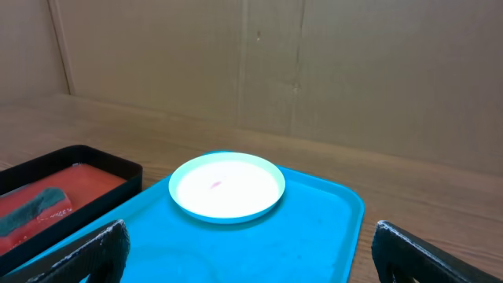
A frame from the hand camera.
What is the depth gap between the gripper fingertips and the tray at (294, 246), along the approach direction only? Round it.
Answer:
16 centimetres.
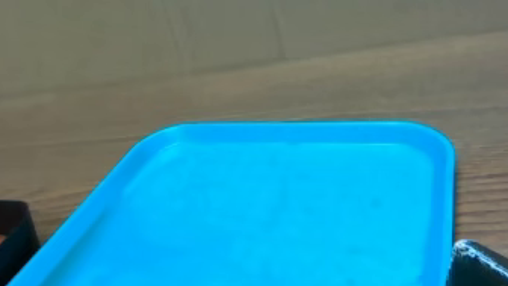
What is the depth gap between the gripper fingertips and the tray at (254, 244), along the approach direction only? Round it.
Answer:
20 centimetres.
